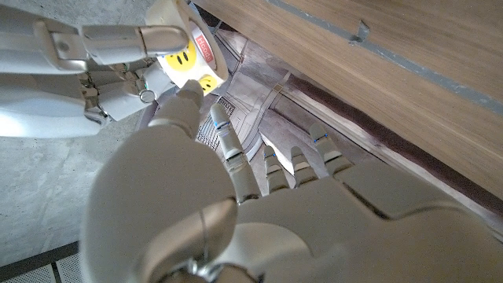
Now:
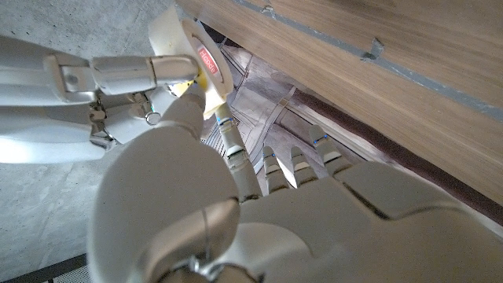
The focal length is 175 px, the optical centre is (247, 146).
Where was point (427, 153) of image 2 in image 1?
[412, 136]
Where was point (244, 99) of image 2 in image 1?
[240, 85]
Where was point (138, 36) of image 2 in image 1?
[130, 18]
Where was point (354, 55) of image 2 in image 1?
[342, 38]
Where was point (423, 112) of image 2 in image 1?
[406, 94]
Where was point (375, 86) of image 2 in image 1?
[363, 70]
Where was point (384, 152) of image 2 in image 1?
[373, 135]
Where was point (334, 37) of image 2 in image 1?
[324, 20]
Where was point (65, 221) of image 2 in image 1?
[64, 207]
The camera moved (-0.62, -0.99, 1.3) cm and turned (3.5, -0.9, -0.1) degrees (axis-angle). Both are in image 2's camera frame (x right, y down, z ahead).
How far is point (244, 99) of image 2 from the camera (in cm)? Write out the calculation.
Same point in image 1: (240, 85)
Lens distortion: small
Without the rotation = (240, 85) rotated by (-3.5, 0.9, 0.1) degrees = (243, 97)
Shift in y = 97 − 99 = -2 px, too small to triangulate
Depth ≈ 62.7 cm
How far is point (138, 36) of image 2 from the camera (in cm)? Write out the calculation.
Same point in image 1: (130, 18)
Lens distortion: small, but non-square pixels can throw off triangulation
Depth ≈ 72.4 cm
